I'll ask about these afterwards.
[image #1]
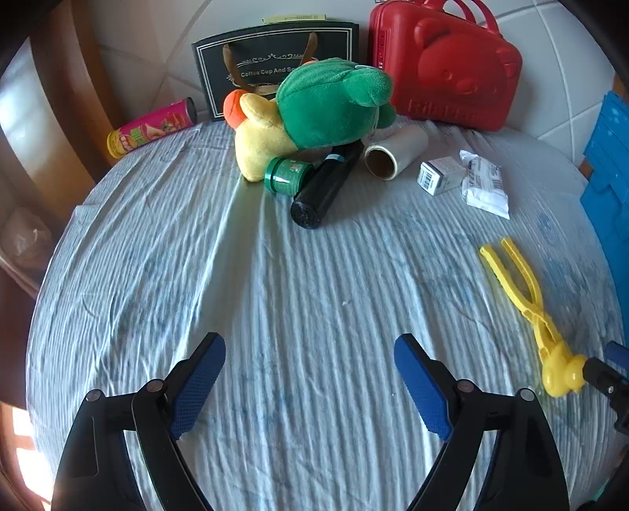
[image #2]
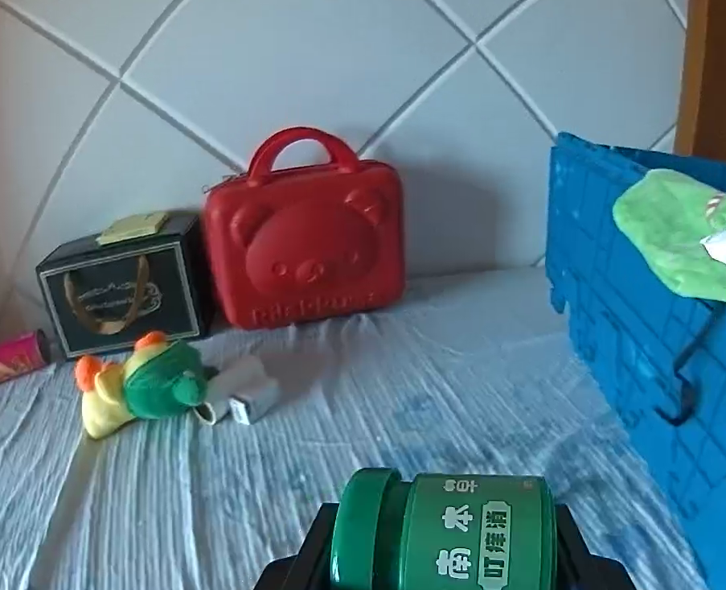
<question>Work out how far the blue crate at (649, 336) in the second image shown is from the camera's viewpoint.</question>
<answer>Around 369 mm</answer>
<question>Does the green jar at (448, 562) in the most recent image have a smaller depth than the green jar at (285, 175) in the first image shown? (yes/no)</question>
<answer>Yes</answer>
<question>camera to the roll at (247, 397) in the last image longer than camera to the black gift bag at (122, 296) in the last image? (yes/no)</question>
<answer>No</answer>
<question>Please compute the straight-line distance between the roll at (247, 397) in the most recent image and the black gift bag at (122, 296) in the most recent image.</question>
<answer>Around 314 mm</answer>
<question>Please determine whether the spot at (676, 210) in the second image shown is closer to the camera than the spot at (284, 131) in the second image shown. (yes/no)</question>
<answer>Yes</answer>
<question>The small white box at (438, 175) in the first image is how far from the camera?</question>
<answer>Around 235 mm</answer>
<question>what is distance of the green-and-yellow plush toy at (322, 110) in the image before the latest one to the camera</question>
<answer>Around 183 mm</answer>
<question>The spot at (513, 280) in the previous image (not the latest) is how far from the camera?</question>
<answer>Around 196 mm</answer>
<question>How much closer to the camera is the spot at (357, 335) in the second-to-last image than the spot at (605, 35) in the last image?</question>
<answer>614 mm</answer>
